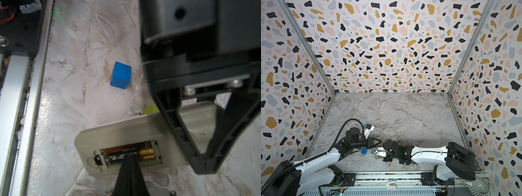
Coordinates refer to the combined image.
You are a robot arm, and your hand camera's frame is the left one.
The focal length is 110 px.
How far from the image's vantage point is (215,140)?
77mm

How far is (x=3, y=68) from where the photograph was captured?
0.157 meters

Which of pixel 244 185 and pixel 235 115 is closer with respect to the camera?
pixel 235 115

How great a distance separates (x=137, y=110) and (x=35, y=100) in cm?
15.9

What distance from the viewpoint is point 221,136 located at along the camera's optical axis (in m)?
0.073

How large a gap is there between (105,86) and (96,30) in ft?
0.396

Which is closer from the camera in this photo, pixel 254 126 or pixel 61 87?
pixel 61 87

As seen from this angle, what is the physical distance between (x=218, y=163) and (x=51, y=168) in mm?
179

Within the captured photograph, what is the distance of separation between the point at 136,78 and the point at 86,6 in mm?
190

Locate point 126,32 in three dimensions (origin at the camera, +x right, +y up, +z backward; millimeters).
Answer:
(-9, 146, -261)

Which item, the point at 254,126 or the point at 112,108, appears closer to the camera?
the point at 112,108

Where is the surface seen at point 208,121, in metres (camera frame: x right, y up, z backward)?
(0.056, -0.016, -0.079)

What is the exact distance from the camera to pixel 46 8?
207mm

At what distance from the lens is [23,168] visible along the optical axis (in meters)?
0.132

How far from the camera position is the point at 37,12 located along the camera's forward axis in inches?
7.46

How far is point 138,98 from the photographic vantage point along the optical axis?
0.706ft

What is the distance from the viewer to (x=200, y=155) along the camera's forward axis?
0.078m
